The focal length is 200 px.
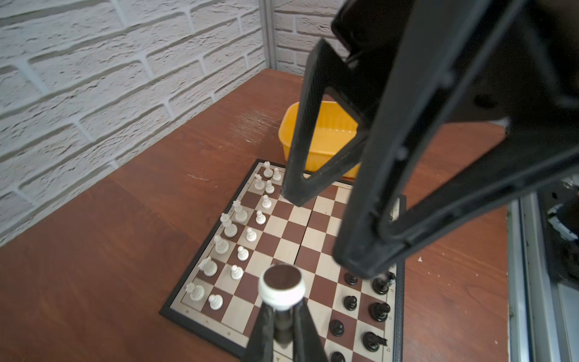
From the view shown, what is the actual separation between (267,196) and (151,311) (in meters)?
0.227

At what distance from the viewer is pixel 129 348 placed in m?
0.256

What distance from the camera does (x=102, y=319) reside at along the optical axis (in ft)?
0.911

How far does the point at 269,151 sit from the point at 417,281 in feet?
1.163

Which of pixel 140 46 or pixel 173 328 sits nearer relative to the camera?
pixel 173 328

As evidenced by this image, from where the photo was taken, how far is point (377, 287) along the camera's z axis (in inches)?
10.45

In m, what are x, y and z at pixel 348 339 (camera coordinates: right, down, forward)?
(0.075, 0.167, 0.240)

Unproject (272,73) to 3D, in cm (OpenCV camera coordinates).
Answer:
(-4.3, -38.3, 72.4)

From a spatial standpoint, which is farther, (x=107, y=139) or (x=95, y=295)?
(x=107, y=139)

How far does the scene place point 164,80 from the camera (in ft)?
1.603

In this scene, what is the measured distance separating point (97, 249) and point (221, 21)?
58.7 cm

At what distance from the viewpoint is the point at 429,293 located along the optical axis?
0.279 meters

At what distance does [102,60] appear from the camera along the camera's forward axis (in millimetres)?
385

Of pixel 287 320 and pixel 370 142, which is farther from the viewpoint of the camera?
pixel 287 320

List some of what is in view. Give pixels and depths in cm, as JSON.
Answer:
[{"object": "pale scuff", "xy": [250, 122], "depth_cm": 54.5}]

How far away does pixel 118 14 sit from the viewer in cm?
38.3

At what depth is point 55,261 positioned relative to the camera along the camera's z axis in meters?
0.332

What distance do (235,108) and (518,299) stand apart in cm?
66.8
